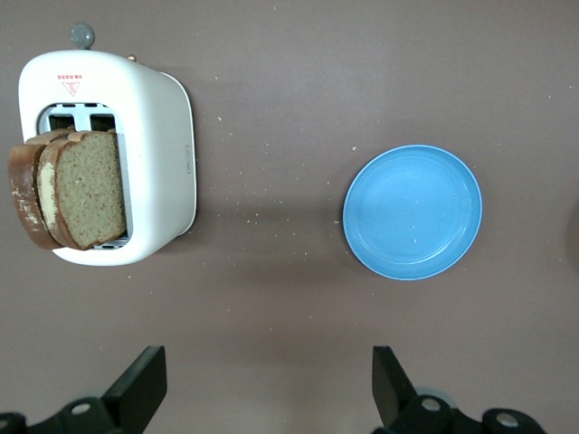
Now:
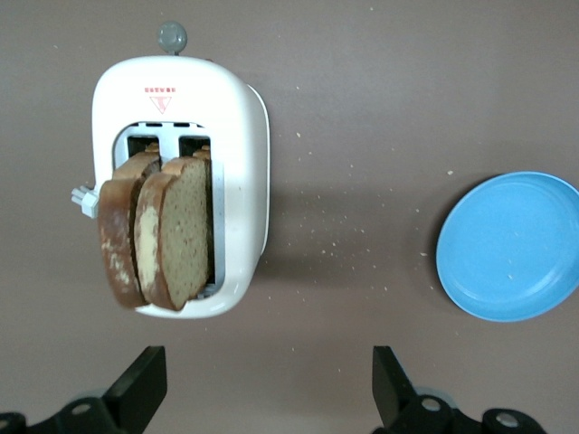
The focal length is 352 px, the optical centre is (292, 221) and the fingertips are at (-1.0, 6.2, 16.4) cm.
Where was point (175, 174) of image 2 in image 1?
[73, 140]
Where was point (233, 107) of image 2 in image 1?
[130, 89]
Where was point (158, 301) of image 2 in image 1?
[63, 239]
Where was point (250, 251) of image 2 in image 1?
[156, 208]
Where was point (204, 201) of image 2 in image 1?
[114, 167]
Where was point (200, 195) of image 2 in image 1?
[107, 161]
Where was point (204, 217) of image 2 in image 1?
[114, 180]
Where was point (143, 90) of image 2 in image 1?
[56, 77]
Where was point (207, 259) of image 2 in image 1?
[120, 215]
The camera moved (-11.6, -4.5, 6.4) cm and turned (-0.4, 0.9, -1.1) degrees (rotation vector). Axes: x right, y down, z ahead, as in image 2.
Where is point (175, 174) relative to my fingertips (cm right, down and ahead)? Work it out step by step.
Match in image 1: (73, 140)
Lens distortion: small
Corrected for the turn = (73, 140) rotated by (0.4, -0.9, 1.1) degrees = (67, 132)
Parallax in x = 67 − 175 = -108 px
Pixels from centre = 67 − 292 = -225 px
Depth = (focal length × move right − pixels from centre × move ahead) / parallax = (352 × (-11.6) − (-225) × 6.4) / (-108) = (-4083.2 − (-1440)) / (-108) = -2643.2 / (-108) = 24.5 cm
Right of the camera = (x − centre x) × depth / focal length = (175 − 292) × 24.5 / 352 = -8.1 cm
Down from the camera = (y − centre y) × depth / focal length = (174 − 221) × 24.5 / 352 = -3.3 cm
From the fingertips = (right, down, depth) − fingertips = (-8.1, -3.3, 24.5) − (-1.0, 6.2, 16.4) = (-7.1, -9.5, 8.1) cm
Between the fingers? no
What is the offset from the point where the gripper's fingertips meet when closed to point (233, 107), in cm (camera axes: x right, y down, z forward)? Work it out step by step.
Match in image 1: (130, 89)
Lens distortion: small
Corrected for the turn = (130, 89) rotated by (0.4, -0.9, 1.1) degrees = (125, 82)
Parallax in x = 125 − 233 = -108 px
Pixels from centre = 125 − 292 = -167 px
Depth = (focal length × move right − pixels from centre × move ahead) / parallax = (352 × (-11.6) − (-167) × 6.4) / (-108) = (-4083.2 − (-1068.8)) / (-108) = -3014.4 / (-108) = 27.9 cm
Right of the camera = (x − centre x) × depth / focal length = (233 − 292) × 27.9 / 352 = -4.7 cm
Down from the camera = (y − centre y) × depth / focal length = (107 − 221) × 27.9 / 352 = -9.0 cm
From the fingertips = (right, down, depth) − fingertips = (-4.7, -9.0, 27.9) − (-1.0, 6.2, 16.4) = (-3.7, -15.2, 11.5) cm
Between the fingers? no
